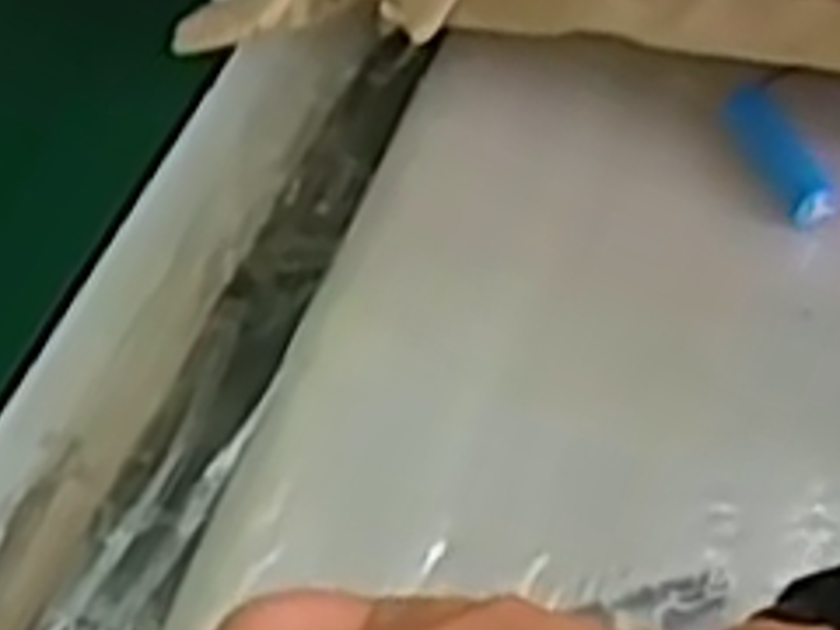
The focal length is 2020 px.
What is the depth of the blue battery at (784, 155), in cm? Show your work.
Edges: (734, 88), (823, 221)
Real size ≈ 4.6 cm
Size in pixels = sqrt((823 - 734)^2 + (221 - 88)^2) = 160 px
Depth = focal length * real size / size in pixels = 2020 * 4.6 / 160 = 58.1 cm
